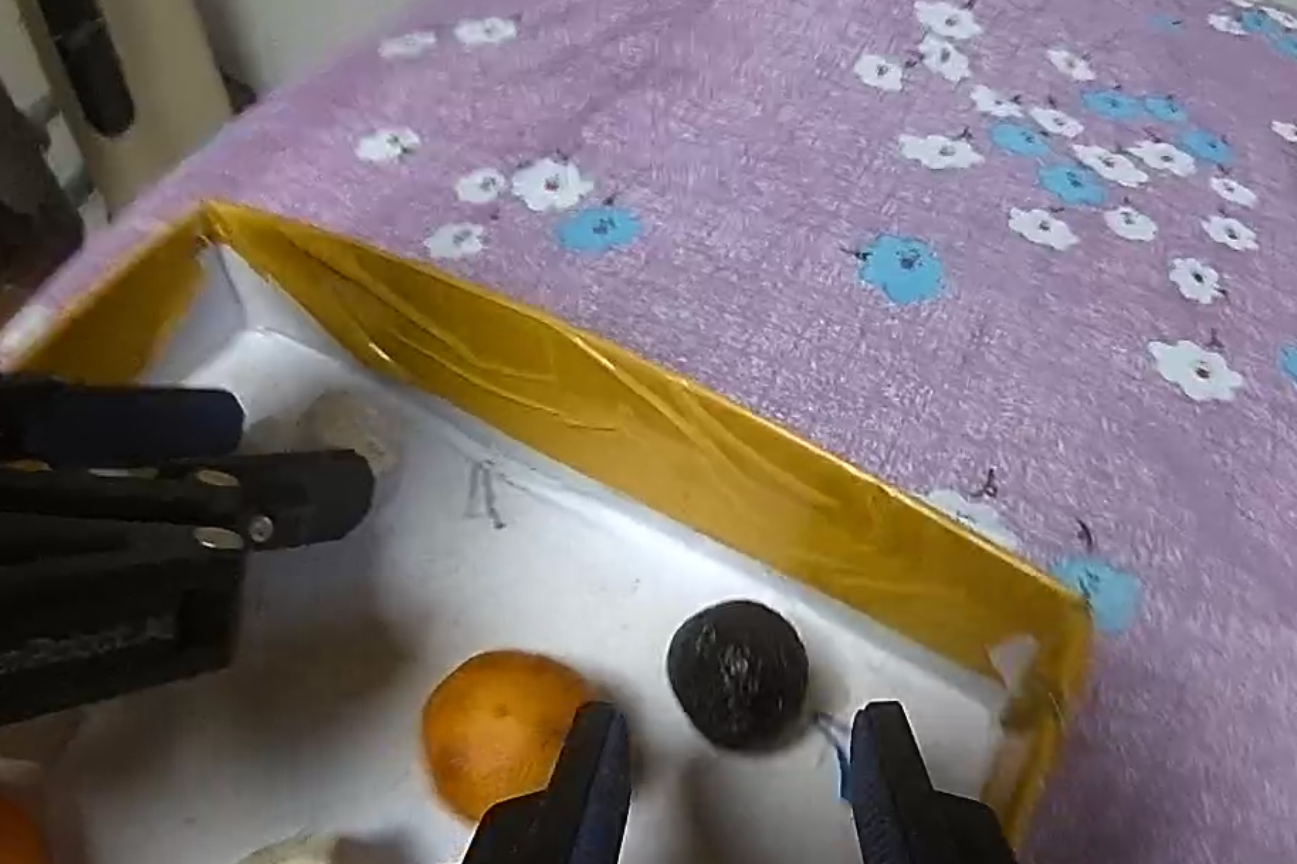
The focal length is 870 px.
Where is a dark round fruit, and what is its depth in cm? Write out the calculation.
Pixel: (737, 658)
Edges: (710, 607), (773, 744)
Size in the image = √((773 - 710)² + (744 - 607)²) = 151 px
Actual size ≈ 2.5 cm
Depth = focal length · actual size / size in the image = 870 · 2.5 / 151 = 14.4 cm
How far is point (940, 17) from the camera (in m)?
0.30
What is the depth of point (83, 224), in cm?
70.0
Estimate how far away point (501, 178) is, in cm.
24.6
